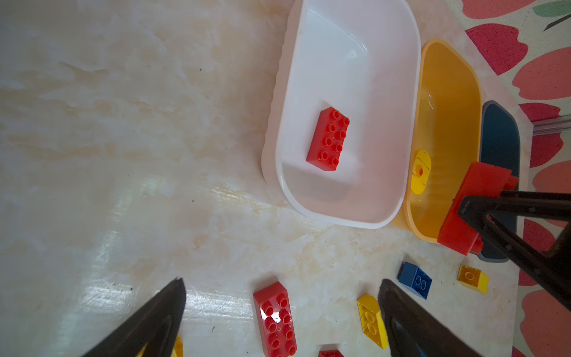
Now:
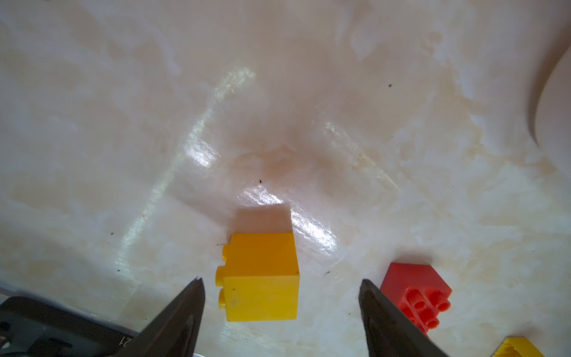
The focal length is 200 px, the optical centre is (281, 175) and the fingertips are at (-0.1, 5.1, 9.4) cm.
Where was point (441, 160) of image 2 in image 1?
[243, 221]
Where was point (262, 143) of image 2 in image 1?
[124, 264]
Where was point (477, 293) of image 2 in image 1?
[318, 282]
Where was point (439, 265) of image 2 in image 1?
[284, 278]
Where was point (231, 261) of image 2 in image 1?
out of view
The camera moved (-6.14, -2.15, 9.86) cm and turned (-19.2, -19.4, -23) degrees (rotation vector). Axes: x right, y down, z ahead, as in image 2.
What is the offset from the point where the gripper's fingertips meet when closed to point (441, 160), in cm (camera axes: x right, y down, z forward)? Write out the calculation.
Same point in image 1: (243, 221)
Lens distortion: small
Without the rotation = (243, 221) rotated by (19.2, 19.4, 23) degrees = (309, 150)
Shift in x = 309 − 441 = -132 px
Pixels from centre = 309 − 281 = 28 px
Depth = (focal length × move right − pixels from centre × move ahead) / shift = (200 × (-6.14) − 28 × 9.86) / (-132) = (-1228 − 276.08) / (-132) = -1504.08 / (-132) = 11.4 cm
Right of the camera = (x − centre x) × depth / focal length = (441 − 281) × 11.4 / 200 = 9.1 cm
Down from the camera = (y − centre y) × depth / focal length = (160 − 175) × 11.4 / 200 = -0.9 cm
Offset = (right, down, depth) − fingertips = (9.1, -0.9, 11.4) − (-0.1, 5.1, 9.4) = (9.2, -6.0, 2.0) cm
Between the fingers? no
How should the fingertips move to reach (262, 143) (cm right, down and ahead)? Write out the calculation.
Same point in image 1: (124, 264)
Lens distortion: small
Without the rotation = (124, 264) rotated by (19.2, 19.4, 23) degrees = (211, 143)
Shift in x = 211 − 262 = -51 px
Pixels from centre = 211 − 281 = -70 px
Depth = (focal length × move right − pixels from centre × move ahead) / shift = (200 × (-6.14) − (-70) × 9.86) / (-51) = (-1228 − (-690.2)) / (-51) = -537.8 / (-51) = 10.5 cm
Right of the camera = (x − centre x) × depth / focal length = (262 − 281) × 10.5 / 200 = -1.0 cm
Down from the camera = (y − centre y) × depth / focal length = (143 − 175) × 10.5 / 200 = -1.7 cm
Offset = (right, down, depth) − fingertips = (-1.0, -1.7, 10.5) − (-0.1, 5.1, 9.4) = (-0.9, -6.8, 1.1) cm
Between the fingers? no
